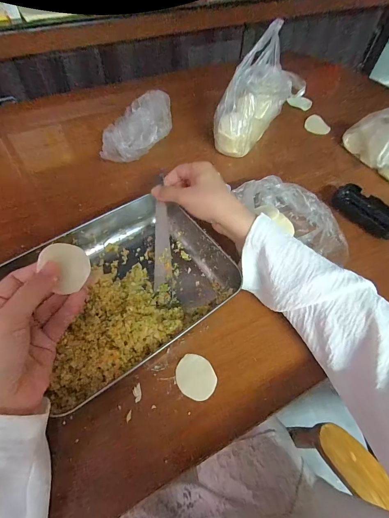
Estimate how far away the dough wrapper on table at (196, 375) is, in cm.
31.5
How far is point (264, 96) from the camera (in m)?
0.468
